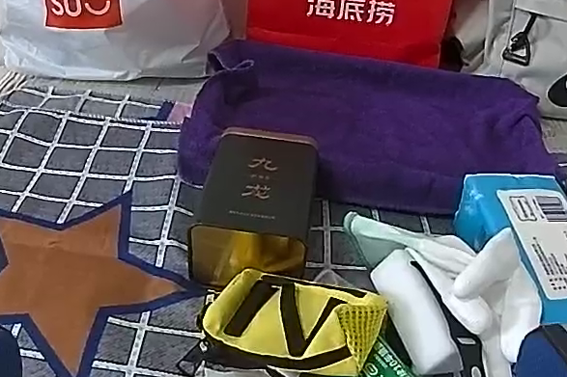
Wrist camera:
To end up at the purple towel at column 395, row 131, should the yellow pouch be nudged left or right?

right

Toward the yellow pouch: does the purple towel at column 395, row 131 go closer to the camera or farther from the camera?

closer

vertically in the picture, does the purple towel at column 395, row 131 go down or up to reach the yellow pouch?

down

